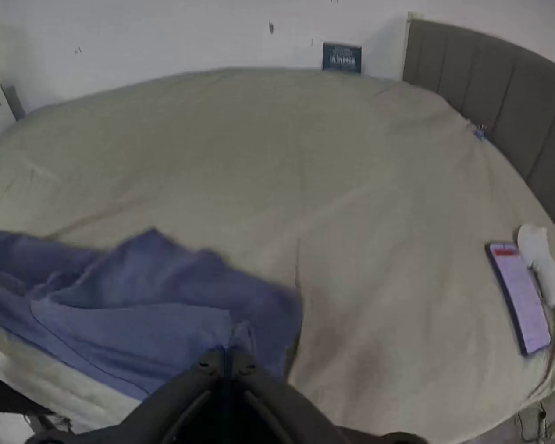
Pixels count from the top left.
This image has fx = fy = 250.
Tell me the distance from the viewpoint to point (286, 302). I need it in m. -> 0.213 meters
Find the distance between point (394, 54) and the camera. I need it in m. -> 0.913 meters
nearer the camera? point (376, 316) or point (196, 252) -> Point (376, 316)
If you measured straight from point (376, 316) to point (337, 257) with a ruler, what would you get? I need it in m. -> 0.072 meters
Point (337, 257) is how far from the camera? I need it in m. -> 0.253 meters
Find the distance between point (393, 414) and the camera. I need it in m. -> 0.153 meters
Please give distance of point (394, 54) from point (393, 414). I need it in m. -> 1.275 meters
